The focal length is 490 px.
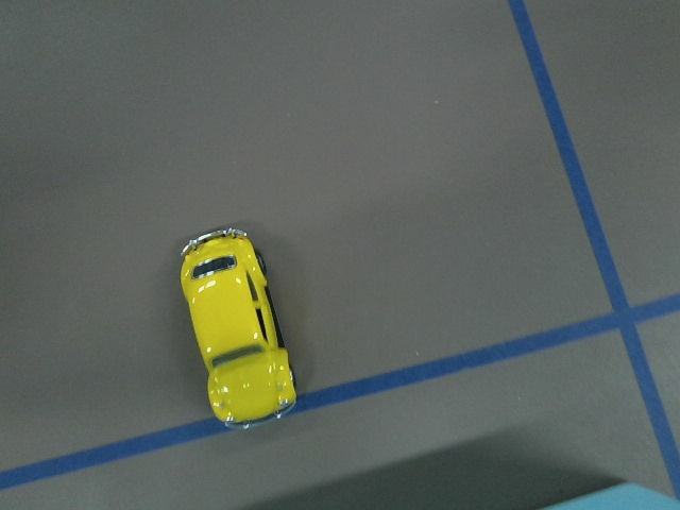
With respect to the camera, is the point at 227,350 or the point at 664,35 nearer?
the point at 227,350

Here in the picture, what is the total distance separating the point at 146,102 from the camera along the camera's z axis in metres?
0.325

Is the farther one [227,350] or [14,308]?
[14,308]

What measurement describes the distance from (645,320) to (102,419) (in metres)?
0.337

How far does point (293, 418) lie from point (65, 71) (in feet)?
0.898

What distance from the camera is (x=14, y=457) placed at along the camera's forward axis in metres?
0.295

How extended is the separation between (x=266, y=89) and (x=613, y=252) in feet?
0.805

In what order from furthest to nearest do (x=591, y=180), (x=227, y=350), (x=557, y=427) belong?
1. (x=591, y=180)
2. (x=557, y=427)
3. (x=227, y=350)

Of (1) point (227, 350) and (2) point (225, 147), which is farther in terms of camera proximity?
(2) point (225, 147)

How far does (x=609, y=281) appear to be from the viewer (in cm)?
30.3

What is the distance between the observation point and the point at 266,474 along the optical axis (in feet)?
0.956

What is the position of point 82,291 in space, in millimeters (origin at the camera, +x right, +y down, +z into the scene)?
(-163, 24, 309)

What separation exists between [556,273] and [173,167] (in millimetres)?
252

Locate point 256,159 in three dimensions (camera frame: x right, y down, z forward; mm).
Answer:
(-54, -61, 318)

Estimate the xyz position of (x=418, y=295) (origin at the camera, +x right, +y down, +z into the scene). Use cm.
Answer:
(4.8, 2.6, 30.4)

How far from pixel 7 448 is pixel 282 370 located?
0.580ft

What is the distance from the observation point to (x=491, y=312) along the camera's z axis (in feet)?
0.990

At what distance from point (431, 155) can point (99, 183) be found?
0.709 ft

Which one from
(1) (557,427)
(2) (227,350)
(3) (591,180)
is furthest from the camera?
(3) (591,180)

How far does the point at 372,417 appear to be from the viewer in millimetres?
295

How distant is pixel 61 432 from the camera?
0.296 m

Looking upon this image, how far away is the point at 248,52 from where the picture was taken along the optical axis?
0.328m

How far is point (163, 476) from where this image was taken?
0.958 ft
